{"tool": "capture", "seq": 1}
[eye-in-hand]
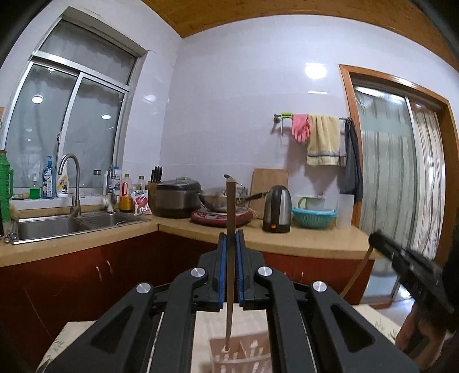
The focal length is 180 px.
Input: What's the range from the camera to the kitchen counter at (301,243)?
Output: 0.678 meters
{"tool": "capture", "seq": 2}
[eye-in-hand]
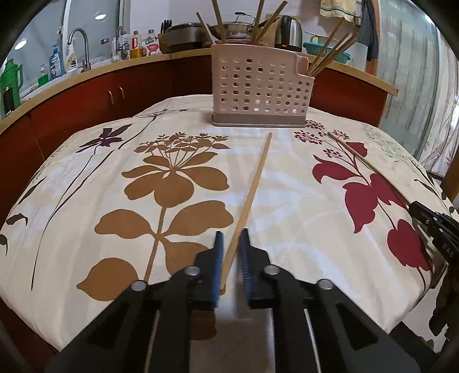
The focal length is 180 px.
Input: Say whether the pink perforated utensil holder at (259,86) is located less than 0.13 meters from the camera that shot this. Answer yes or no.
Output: no
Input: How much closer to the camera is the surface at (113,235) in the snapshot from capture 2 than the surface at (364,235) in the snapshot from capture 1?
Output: 0.607 meters
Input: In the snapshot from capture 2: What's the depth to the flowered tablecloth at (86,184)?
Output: 0.177 meters
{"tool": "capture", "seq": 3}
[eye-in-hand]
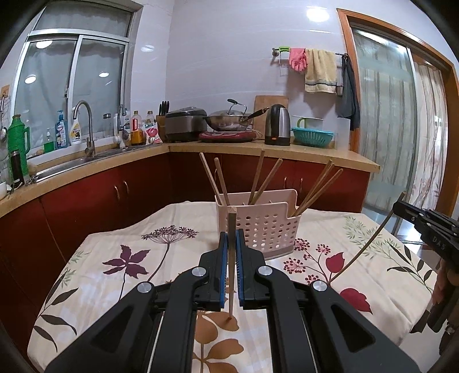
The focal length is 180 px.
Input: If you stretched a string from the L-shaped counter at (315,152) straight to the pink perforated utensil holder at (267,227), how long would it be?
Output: 0.585 meters
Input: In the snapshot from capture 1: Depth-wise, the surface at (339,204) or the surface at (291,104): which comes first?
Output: the surface at (339,204)
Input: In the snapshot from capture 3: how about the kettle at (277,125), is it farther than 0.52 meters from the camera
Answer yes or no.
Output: yes
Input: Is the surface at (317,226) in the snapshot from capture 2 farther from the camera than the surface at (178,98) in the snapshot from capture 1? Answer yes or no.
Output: no
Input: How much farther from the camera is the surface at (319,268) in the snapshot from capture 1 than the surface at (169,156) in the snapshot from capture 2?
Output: 0.396 meters
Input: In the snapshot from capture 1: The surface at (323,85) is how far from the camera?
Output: 1.059 meters
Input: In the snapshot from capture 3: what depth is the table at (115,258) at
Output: 0.355 meters
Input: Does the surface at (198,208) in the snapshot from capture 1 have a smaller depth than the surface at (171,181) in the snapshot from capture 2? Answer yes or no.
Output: no
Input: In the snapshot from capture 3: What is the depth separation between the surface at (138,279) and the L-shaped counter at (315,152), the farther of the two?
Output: 0.449 meters
